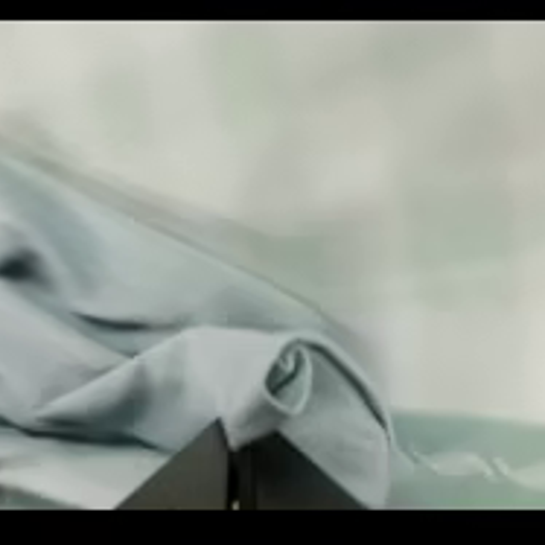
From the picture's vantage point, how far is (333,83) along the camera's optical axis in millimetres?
263

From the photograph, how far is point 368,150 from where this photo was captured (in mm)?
262

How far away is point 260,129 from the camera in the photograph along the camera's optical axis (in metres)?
0.29

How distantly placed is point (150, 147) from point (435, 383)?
17.6 centimetres

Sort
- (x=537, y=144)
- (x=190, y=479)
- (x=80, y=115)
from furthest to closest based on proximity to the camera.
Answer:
(x=80, y=115) → (x=537, y=144) → (x=190, y=479)

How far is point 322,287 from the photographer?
0.29 metres

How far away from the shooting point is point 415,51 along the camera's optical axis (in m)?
0.24

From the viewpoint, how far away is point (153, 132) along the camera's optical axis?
327 mm

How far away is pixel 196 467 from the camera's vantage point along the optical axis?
0.487 feet

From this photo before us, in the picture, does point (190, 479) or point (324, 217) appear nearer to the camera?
point (190, 479)

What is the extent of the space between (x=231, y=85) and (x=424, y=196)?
99 millimetres

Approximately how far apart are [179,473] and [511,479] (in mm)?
158

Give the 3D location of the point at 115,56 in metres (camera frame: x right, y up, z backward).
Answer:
(-0.077, 0.106, -0.329)

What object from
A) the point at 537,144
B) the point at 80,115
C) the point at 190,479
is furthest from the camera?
the point at 80,115

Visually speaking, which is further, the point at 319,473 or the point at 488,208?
the point at 488,208

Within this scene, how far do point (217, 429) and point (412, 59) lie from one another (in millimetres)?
150

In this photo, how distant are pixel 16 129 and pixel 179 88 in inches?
5.48

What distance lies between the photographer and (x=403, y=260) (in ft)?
0.86

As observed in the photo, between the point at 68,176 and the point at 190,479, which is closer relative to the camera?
the point at 190,479

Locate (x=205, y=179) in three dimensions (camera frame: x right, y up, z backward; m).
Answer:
(-0.032, 0.044, -0.314)

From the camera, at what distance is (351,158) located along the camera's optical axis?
0.27 metres

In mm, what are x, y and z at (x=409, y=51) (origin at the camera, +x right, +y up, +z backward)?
(48, 78, -244)

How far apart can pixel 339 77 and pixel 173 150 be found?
9.6 centimetres
